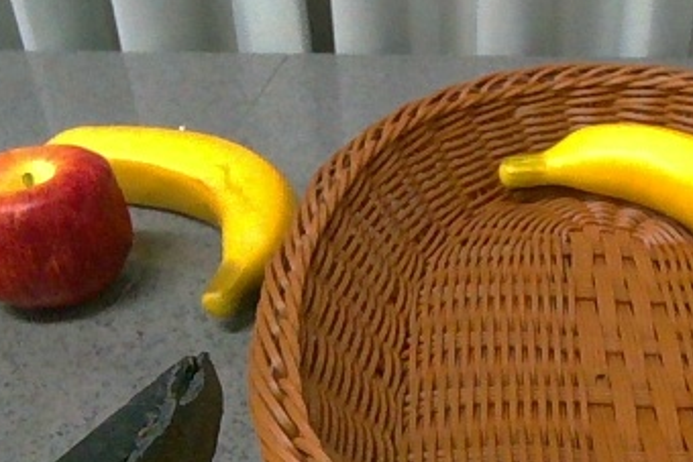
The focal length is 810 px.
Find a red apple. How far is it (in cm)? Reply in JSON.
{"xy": [41, 214], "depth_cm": 33.2}
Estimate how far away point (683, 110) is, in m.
0.412
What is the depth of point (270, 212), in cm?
36.9
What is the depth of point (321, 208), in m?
0.315
